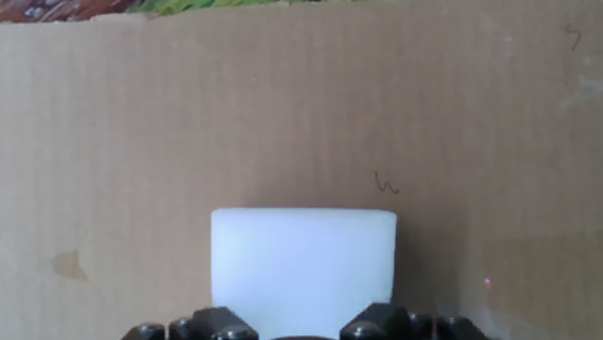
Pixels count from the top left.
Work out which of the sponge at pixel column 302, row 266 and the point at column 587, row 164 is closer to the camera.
the sponge at pixel column 302, row 266
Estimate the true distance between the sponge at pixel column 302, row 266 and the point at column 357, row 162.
~10.2 cm
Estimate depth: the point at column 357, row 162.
~28.8 cm
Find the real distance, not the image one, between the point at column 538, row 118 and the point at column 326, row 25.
~9.9 cm
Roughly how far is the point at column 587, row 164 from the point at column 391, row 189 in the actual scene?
~8.4 cm
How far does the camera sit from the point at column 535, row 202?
~28.6 cm
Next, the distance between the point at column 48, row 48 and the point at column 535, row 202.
~22.0 cm
